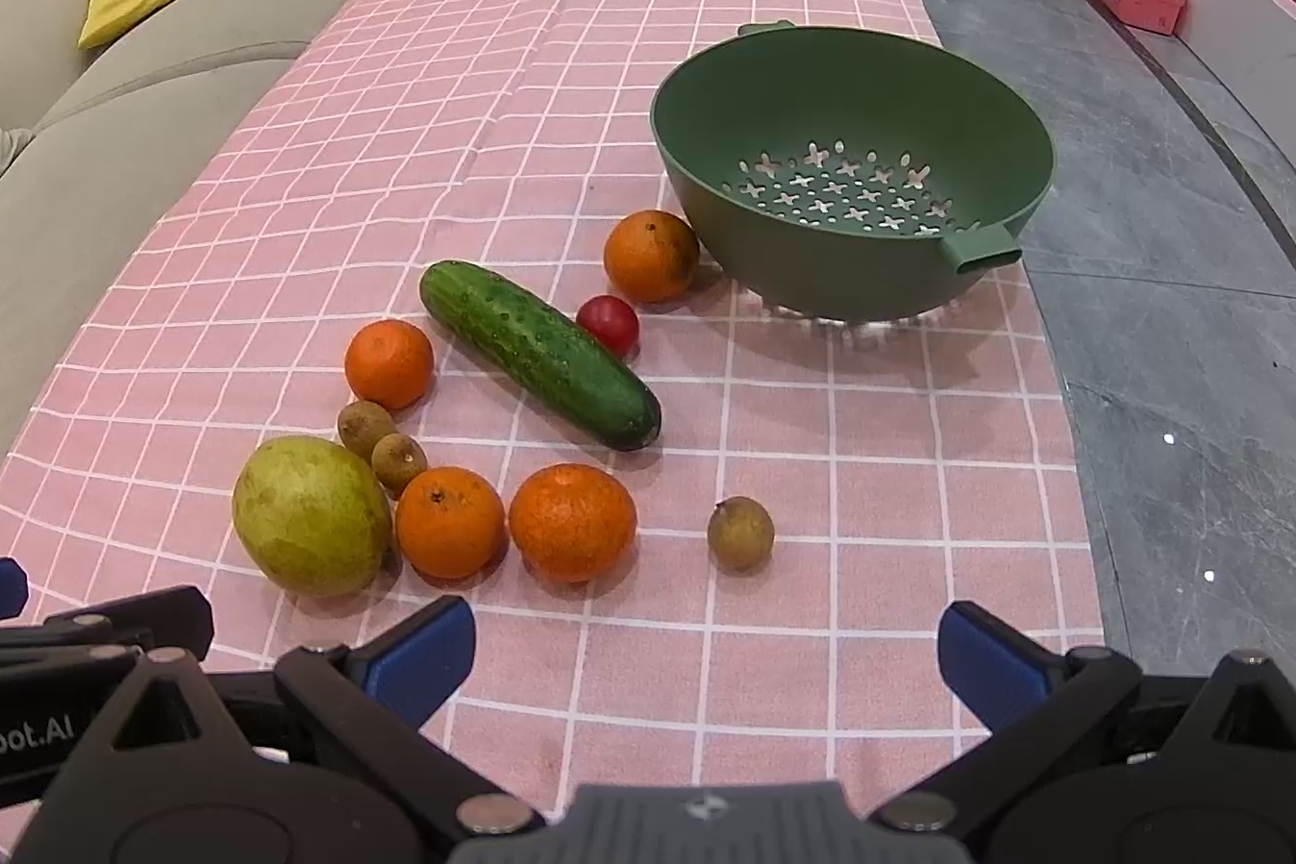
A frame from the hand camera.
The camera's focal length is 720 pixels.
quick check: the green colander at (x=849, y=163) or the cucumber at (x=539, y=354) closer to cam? The cucumber.
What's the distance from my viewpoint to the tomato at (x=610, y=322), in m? 0.324m.
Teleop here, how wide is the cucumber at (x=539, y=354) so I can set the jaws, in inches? 1.4in.
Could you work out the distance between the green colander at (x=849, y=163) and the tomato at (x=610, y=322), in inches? 7.9in.
